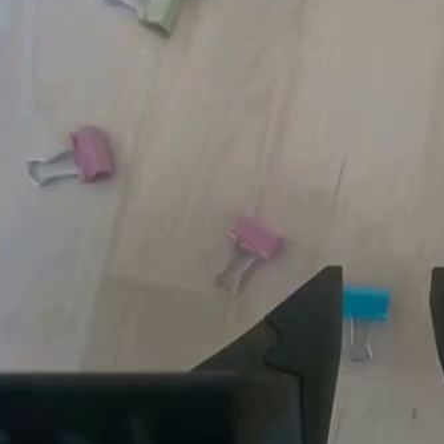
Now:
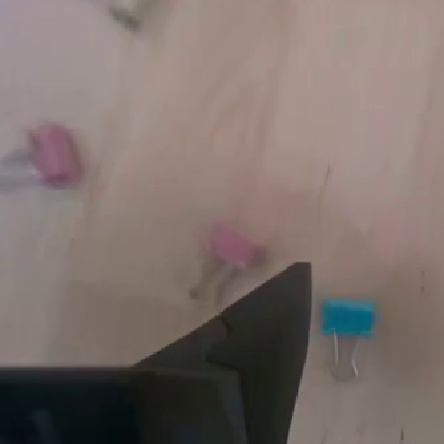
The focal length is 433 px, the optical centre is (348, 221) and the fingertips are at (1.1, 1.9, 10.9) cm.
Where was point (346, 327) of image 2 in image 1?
[361, 312]
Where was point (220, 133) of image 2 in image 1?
[241, 134]
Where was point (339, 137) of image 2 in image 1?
[352, 136]
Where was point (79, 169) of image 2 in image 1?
[114, 167]
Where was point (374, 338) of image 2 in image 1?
[388, 322]
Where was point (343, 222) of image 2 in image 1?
[357, 215]
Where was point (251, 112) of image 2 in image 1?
[270, 114]
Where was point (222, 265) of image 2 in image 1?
[245, 255]
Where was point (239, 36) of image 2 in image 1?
[259, 43]
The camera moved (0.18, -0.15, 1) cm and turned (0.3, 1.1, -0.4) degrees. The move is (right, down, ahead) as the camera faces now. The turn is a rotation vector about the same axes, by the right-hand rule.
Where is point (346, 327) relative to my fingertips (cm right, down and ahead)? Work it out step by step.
Same point in image 1: (361, 312)
Lens distortion: small
With the camera's turn undone = (361, 312) rotated by (-0.3, -1.1, 0.4) degrees = (352, 314)
Shift in y = 314 - 327 = -13 px
Pixels from centre = 314 - 221 = 93 px
Depth = (focal length · move down - pixels from centre · move ahead) / shift = (433 · (-0.15) - 93 · 1) / (-13) = (-64.95 - 93) / (-13) = -157.95 / (-13) = 12.1 cm
Right of the camera = (x - centre x) · depth / focal length = (346 - 348) · 12.1 / 433 = -0.1 cm
Down from the camera = (y - centre y) · depth / focal length = (327 - 221) · 12.1 / 433 = 3.0 cm
From the fingertips = (right, down, depth) - fingertips = (-0.1, 3.0, 12.1) - (1.1, 1.9, 10.9) = (-1.2, 1.1, 1.2) cm
Between the fingers? maybe
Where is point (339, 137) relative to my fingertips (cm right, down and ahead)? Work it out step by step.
Same point in image 1: (352, 136)
Lens distortion: small
With the camera's turn undone = (352, 136) rotated by (-0.3, -1.1, 0.4) degrees = (344, 138)
Shift in x = 344 - 339 = 5 px, too small to triangulate
Depth ≈ 13.2 cm
Right of the camera = (x - centre x) · depth / focal length = (339 - 348) · 13.2 / 433 = -0.3 cm
Down from the camera = (y - centre y) · depth / focal length = (137 - 221) · 13.2 / 433 = -2.6 cm
From the fingertips = (right, down, depth) - fingertips = (-0.3, -2.6, 13.2) - (1.1, 1.9, 10.9) = (-1.4, -4.5, 2.3) cm
Between the fingers? no
